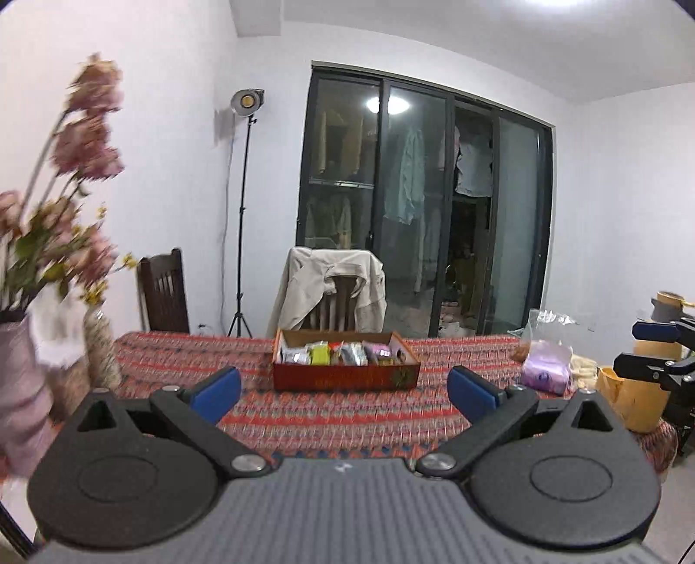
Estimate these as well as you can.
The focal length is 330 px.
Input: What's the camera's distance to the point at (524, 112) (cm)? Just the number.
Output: 232.0
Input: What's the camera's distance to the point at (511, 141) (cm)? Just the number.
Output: 247.6
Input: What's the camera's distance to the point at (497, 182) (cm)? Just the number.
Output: 252.5
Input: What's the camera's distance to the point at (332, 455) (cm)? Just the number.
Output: 47.8
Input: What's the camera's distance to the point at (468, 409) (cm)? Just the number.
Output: 11.3
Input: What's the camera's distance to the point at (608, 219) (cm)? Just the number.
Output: 214.6
